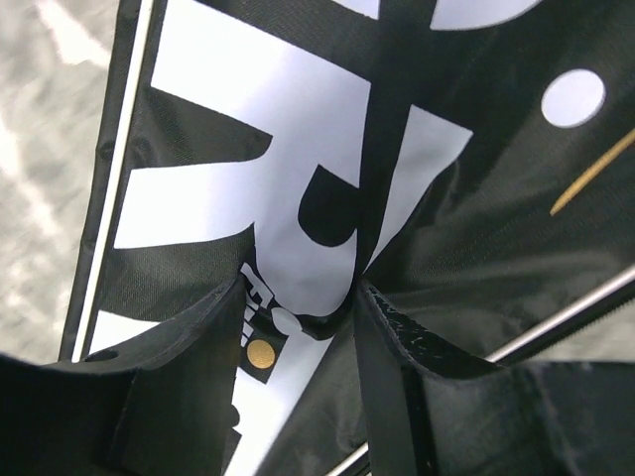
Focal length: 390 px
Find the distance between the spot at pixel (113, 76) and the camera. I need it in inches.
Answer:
about 5.1 in
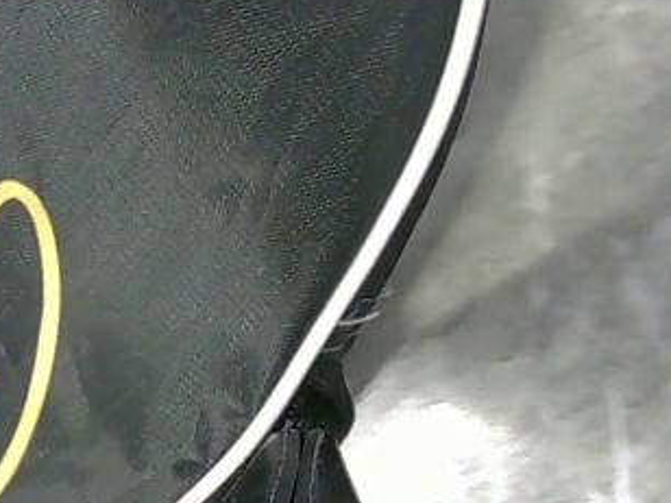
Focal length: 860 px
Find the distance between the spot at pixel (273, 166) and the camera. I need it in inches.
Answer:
about 5.5 in
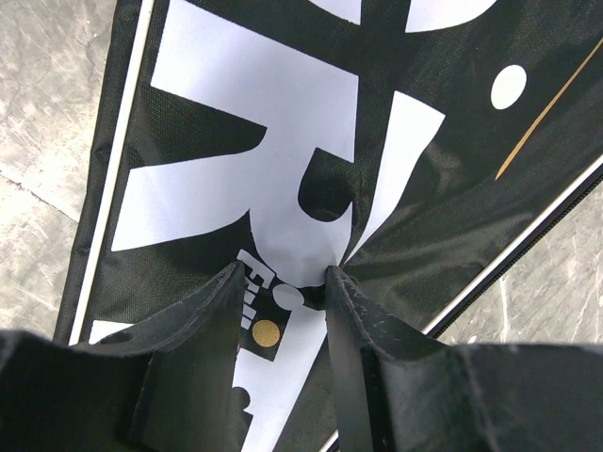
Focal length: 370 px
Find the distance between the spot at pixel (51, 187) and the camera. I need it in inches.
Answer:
about 5.2 in
